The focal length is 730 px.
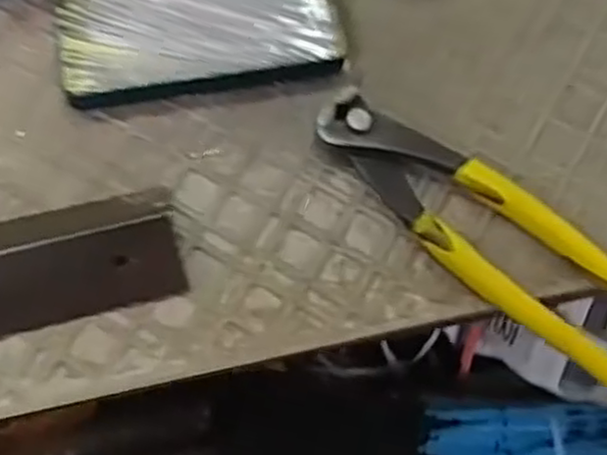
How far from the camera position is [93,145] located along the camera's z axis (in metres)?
0.315

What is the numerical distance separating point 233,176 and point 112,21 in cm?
9.8

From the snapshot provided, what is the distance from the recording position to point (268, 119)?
13.07 inches

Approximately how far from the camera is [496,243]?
0.323 metres

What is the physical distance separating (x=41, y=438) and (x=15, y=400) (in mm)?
779

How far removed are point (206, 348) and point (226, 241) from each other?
0.046m

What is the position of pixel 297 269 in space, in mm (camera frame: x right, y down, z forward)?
(-4, 18, 307)

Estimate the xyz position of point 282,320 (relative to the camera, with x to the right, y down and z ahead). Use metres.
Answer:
(-0.009, 0.038, 0.298)

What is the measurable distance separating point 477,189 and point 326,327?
0.277ft

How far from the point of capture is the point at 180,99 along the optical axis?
325 millimetres

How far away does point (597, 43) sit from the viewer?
0.366m

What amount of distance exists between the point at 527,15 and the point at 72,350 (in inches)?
10.10

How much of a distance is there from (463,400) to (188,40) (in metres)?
0.725

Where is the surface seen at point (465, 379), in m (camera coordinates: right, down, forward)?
(0.200, 0.195, 0.946)

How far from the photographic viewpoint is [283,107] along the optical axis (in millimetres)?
334

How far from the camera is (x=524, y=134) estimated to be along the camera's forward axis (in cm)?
34.2

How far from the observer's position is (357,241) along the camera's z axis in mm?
316

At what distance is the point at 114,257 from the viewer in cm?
28.0
